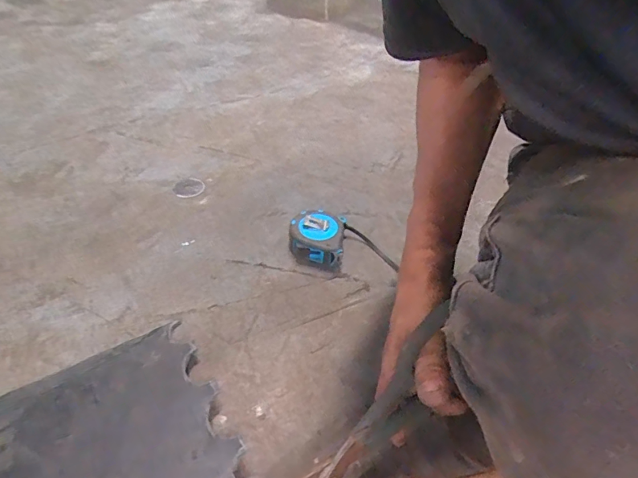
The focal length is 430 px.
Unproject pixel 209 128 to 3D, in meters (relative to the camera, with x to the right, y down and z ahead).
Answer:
(-0.226, -0.229, 0.888)

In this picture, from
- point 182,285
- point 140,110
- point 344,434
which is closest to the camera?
point 344,434

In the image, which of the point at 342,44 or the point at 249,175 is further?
the point at 342,44

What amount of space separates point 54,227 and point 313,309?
43.4 cm

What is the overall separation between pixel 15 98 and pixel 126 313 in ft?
2.36

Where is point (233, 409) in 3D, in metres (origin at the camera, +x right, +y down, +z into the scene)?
(-0.092, 0.184, 0.462)

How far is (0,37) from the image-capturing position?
1.27 metres

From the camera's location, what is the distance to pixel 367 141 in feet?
2.82

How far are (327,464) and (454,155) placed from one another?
0.30 meters

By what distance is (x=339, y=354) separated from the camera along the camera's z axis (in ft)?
1.70

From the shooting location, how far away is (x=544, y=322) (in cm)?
14.1

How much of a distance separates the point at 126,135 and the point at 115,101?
179 mm

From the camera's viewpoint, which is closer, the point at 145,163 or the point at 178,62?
the point at 145,163

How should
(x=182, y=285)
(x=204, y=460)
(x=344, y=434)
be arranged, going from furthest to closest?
1. (x=182, y=285)
2. (x=344, y=434)
3. (x=204, y=460)

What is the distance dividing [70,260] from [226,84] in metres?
0.60

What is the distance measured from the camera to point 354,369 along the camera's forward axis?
0.50 meters

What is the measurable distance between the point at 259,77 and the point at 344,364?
79.3 cm

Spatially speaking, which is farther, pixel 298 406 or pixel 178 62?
pixel 178 62

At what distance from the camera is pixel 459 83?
40.9 cm

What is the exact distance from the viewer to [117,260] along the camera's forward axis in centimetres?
60.8

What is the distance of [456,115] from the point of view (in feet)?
1.34

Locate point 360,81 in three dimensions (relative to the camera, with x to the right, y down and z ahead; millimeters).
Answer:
(104, -390, 1064)

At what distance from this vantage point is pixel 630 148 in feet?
0.69
